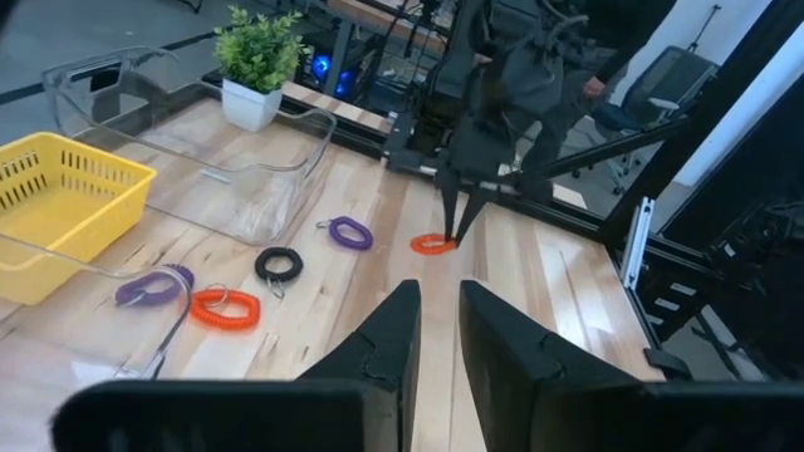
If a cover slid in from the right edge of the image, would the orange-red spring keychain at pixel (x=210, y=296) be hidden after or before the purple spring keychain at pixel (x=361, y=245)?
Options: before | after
after
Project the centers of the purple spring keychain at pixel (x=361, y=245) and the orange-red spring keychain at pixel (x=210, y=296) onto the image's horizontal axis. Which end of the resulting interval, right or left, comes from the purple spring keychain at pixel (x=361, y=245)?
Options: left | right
right
